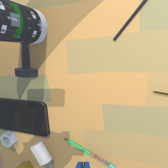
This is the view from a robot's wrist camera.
hmm, the bolt at [165, 93]... left of my hand or right?
A. left
B. right
Answer:
B
Work out where to send the fingers, relative to themselves, to reach the hex key.
A. 2.6 inches left, 6.2 inches down and 4.4 inches forward
B. 2.6 inches left, 6.2 inches up and 4.4 inches forward
C. 2.6 inches right, 6.2 inches down and 4.4 inches forward
D. 2.6 inches right, 6.2 inches up and 4.4 inches forward
Answer:
D
Determine whether the phone is positioned to the right of the gripper in the frame.
A. Yes
B. No
Answer:
B
From the gripper's perspective, how far above or below its aim is the bolt at [165, 93]?
A. 1.9 inches up
B. 1.9 inches down
Answer:
A
